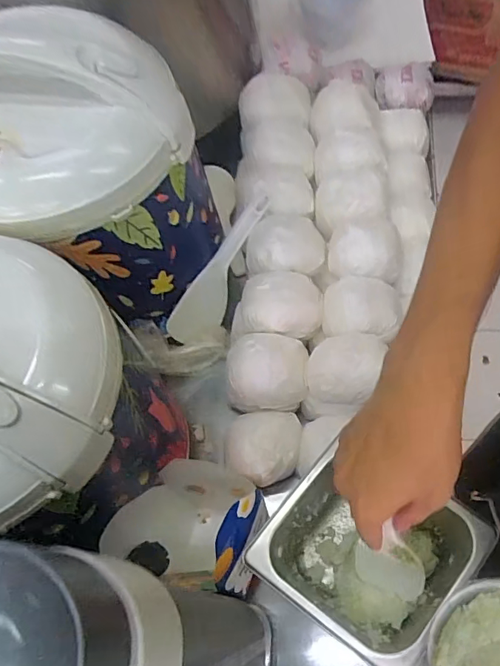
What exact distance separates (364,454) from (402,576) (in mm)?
201

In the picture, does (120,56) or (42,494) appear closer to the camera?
(42,494)

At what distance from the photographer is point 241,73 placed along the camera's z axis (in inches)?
30.55

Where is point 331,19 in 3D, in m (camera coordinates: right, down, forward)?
(0.160, -0.504, 0.954)

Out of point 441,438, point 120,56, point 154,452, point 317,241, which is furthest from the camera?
point 317,241

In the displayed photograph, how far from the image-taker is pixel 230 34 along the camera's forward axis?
2.596 feet

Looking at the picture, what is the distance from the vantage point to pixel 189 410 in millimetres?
568

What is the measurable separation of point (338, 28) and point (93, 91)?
656 millimetres

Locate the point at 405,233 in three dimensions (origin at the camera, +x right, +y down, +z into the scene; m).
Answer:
(0.203, -0.117, 0.612)

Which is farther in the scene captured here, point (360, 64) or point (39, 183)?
point (360, 64)

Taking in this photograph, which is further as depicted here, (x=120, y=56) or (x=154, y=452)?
(x=120, y=56)

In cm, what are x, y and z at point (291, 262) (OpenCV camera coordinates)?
(5.3, -6.8, 55.4)

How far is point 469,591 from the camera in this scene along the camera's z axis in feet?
0.907

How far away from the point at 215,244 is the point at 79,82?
0.183 metres

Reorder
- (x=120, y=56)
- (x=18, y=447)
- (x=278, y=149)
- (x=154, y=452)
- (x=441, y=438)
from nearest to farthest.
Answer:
(x=441, y=438), (x=18, y=447), (x=154, y=452), (x=120, y=56), (x=278, y=149)

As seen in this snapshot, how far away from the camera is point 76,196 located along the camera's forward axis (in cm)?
49.0

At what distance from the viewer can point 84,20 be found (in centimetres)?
54.2

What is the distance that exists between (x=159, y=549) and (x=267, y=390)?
19.2 cm

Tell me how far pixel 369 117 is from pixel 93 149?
14.57 inches

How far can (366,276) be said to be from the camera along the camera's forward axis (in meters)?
0.535

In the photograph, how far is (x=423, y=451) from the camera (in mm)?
236

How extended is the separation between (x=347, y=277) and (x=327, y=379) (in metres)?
0.138

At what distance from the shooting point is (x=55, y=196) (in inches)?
19.11
